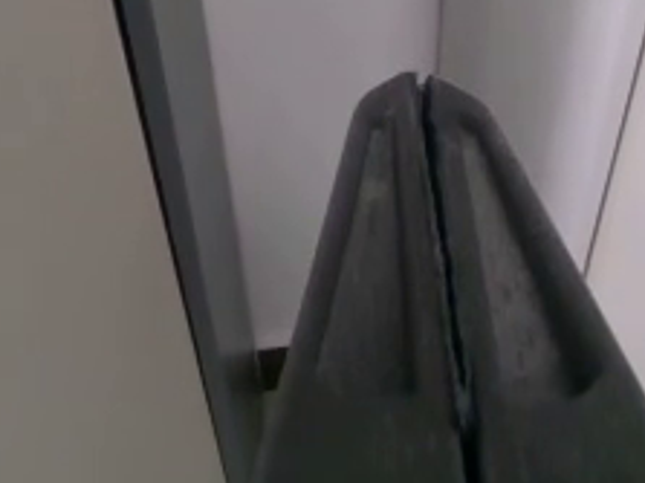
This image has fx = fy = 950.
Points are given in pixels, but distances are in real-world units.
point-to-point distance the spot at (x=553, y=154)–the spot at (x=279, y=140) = 33.0 cm
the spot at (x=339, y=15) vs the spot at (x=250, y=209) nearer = the spot at (x=339, y=15)
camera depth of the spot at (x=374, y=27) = 67.7 cm
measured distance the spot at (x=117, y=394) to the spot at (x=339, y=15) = 31.6 cm
